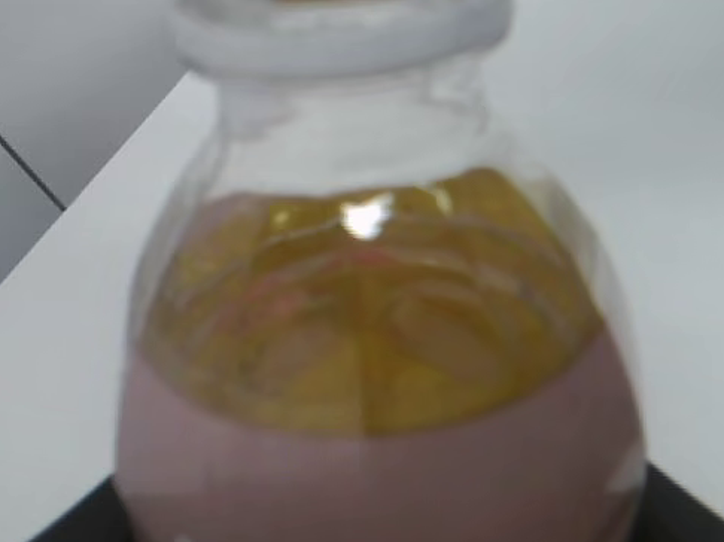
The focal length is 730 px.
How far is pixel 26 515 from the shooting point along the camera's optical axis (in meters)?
0.308

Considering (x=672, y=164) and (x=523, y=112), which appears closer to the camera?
(x=672, y=164)

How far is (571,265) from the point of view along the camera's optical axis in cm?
29.2

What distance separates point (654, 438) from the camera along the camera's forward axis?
23.6 cm

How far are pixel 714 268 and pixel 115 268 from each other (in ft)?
0.965

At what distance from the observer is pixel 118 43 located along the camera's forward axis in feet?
1.910

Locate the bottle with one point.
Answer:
(382, 410)

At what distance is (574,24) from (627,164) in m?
0.119

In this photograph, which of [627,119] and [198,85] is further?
[198,85]

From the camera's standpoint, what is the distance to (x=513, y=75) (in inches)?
15.30

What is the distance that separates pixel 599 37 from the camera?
1.255 ft

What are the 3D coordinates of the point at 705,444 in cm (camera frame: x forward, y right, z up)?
(22.9, 10.6, -5.3)

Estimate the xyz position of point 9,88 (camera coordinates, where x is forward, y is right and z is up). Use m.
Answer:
(0.528, -0.253, 0.131)

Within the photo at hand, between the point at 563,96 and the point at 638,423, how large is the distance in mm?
184

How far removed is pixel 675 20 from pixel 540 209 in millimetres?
138

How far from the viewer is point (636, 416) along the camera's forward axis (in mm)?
241

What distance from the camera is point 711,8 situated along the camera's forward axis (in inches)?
14.37

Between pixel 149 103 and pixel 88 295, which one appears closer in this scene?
pixel 88 295
